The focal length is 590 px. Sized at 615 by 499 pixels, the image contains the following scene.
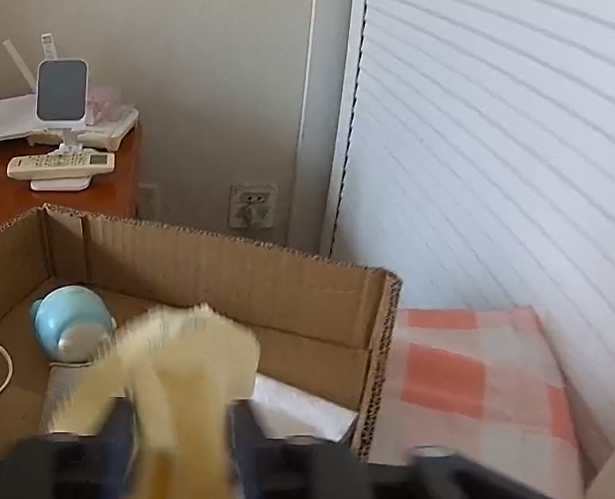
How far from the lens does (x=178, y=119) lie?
943mm

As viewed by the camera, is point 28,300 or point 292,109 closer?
point 28,300

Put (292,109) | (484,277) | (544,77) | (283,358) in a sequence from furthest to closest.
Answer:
(292,109) → (484,277) → (544,77) → (283,358)

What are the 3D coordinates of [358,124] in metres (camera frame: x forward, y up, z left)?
(0.899, 0.191, -0.082)

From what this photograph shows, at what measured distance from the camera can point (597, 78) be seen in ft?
1.235

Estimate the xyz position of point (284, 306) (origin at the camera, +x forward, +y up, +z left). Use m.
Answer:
(0.381, -0.037, 0.015)

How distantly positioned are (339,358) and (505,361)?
0.127 meters

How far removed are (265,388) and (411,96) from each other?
0.496 m

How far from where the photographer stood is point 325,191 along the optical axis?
1.040 m

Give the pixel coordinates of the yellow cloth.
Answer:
(180, 368)

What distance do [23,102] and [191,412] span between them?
79.8cm

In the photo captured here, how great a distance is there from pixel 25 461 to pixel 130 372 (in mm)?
57

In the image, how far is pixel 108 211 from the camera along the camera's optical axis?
0.636 m

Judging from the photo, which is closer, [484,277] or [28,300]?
[28,300]

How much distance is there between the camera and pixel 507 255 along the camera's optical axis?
20.17 inches

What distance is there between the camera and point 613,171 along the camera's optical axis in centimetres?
37.2

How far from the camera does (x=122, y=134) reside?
2.553ft

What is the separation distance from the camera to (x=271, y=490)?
0.334ft
